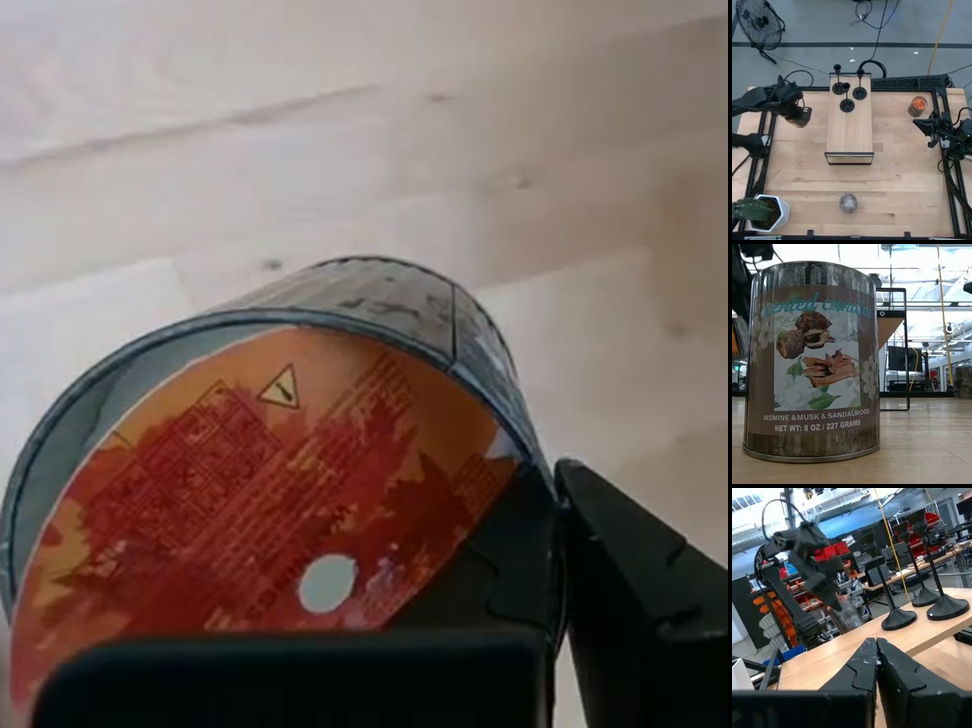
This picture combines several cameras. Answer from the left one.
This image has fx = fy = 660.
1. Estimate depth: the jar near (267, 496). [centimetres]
9 centimetres
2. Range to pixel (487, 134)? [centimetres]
28 centimetres
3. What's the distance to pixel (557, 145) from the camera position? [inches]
11 inches
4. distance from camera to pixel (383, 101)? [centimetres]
28 centimetres
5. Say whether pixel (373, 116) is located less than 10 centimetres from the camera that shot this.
Nope
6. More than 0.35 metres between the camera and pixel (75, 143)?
Nope
